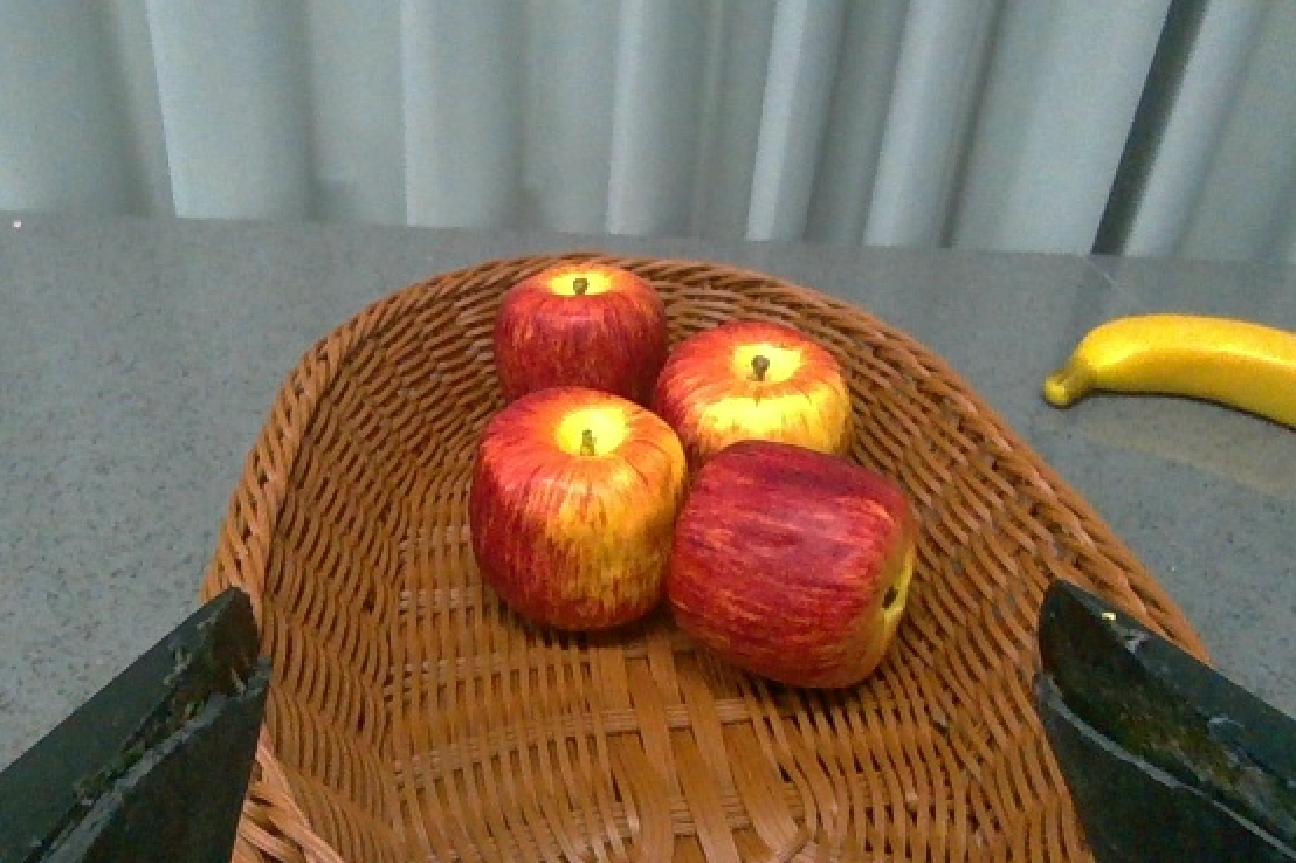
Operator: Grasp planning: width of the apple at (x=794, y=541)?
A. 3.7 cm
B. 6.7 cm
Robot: B
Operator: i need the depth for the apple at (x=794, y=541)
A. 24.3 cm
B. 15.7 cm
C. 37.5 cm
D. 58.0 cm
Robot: A
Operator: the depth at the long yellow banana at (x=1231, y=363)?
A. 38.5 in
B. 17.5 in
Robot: B
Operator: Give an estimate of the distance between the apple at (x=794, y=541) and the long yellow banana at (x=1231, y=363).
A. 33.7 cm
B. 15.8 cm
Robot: A
